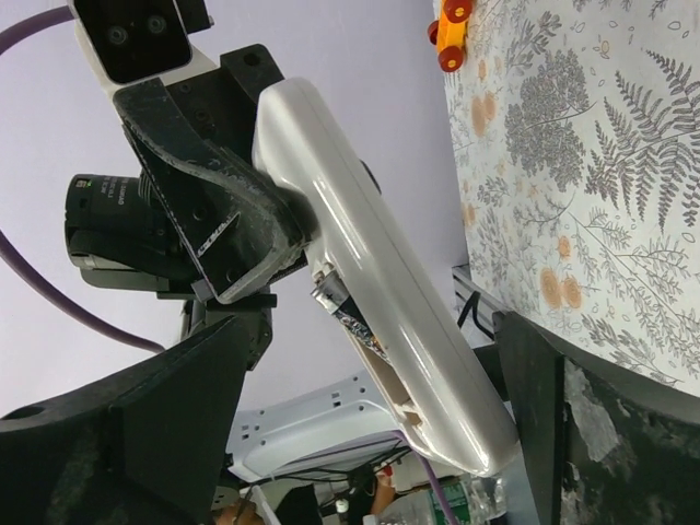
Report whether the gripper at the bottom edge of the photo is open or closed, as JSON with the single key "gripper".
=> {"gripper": "open"}
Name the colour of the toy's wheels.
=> The toy's wheels are red.
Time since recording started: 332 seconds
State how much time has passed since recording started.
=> 332 seconds have passed since recording started.
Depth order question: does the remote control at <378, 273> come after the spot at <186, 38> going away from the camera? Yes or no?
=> No
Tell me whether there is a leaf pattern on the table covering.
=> Yes, the table covering has a leaf pattern.
